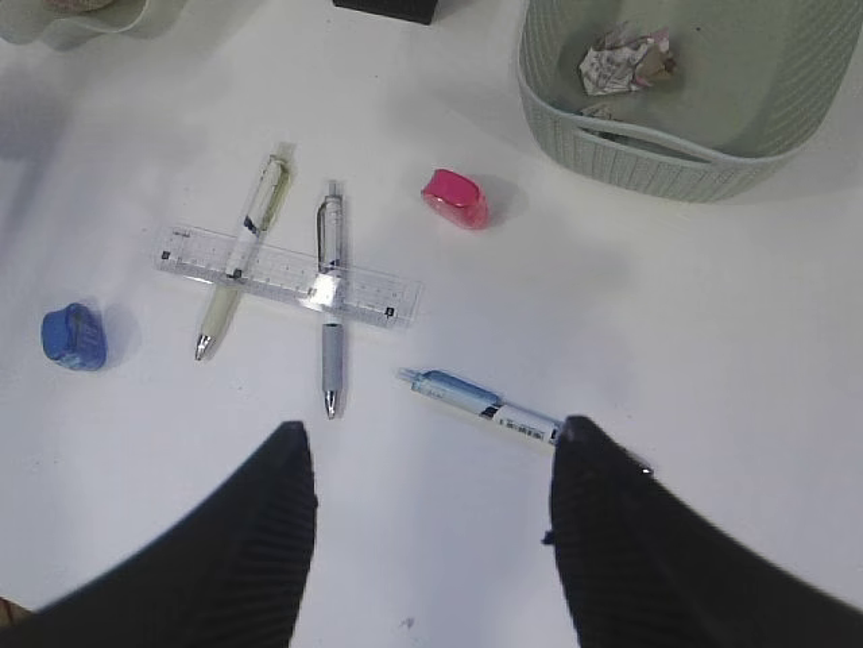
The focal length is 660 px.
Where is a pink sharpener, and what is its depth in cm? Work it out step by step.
Pixel: (451, 195)
Endpoints: (429, 181), (488, 217)
Size in pixels = √((488 − 429)² + (217 − 181)²) = 69 px
Physical size ≈ 4.1 cm
Distance = focal length × physical size ÷ size in pixels = 660 × 4.1 ÷ 69 = 39.2 cm
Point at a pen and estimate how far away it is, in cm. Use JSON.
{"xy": [264, 203], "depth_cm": 42.4}
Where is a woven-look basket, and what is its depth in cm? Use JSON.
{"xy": [762, 64], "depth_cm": 40.1}
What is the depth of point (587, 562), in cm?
9.9
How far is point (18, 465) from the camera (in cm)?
41.4
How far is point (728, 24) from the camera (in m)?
0.410
